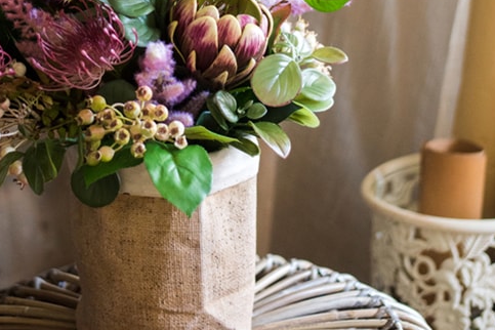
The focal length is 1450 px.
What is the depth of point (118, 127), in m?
1.082
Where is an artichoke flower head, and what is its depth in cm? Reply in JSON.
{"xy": [219, 34], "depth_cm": 109.1}
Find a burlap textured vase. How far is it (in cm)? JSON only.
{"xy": [169, 271], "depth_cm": 116.3}
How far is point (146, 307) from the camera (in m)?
1.176
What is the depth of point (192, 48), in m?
1.102
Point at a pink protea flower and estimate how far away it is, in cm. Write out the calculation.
Pixel: (81, 48)
Edges: (36, 69), (123, 29)
Apparent size = sqrt((123 - 36)^2 + (69 - 29)^2) = 96 px
Real size ≈ 7.2 cm
Distance = focal length * real size / apparent size = 1450 * 7.2 / 96 = 108.8 cm
